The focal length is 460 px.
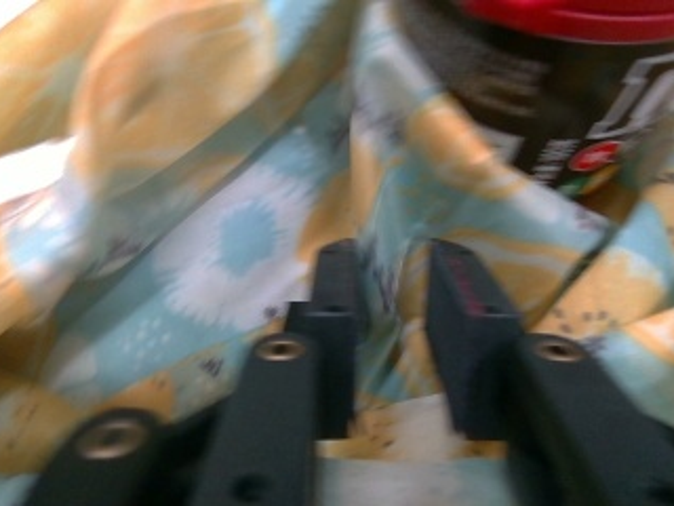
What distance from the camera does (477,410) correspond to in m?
0.073

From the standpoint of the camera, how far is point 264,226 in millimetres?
109

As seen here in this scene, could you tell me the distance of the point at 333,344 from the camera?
0.242 ft

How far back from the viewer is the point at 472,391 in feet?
0.236

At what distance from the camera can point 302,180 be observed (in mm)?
107

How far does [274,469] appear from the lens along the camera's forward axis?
0.048 m

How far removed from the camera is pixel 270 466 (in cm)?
4.8
